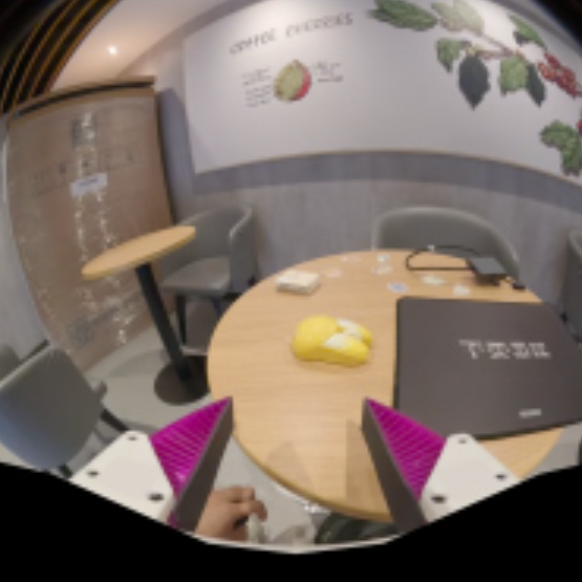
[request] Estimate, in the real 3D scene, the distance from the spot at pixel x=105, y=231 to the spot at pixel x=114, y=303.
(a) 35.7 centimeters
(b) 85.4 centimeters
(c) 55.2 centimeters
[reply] (c) 55.2 centimeters
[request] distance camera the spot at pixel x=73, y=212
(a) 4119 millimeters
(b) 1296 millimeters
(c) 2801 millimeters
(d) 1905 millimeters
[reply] (b) 1296 millimeters
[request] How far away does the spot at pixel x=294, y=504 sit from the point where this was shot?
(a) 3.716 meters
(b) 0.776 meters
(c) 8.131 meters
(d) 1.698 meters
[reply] (b) 0.776 meters
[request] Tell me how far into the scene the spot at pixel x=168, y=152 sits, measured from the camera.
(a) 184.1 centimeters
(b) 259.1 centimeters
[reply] (a) 184.1 centimeters
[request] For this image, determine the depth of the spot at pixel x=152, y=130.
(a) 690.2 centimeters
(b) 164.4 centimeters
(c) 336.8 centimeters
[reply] (b) 164.4 centimeters
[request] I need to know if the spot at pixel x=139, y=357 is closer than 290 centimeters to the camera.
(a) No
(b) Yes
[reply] (b) Yes
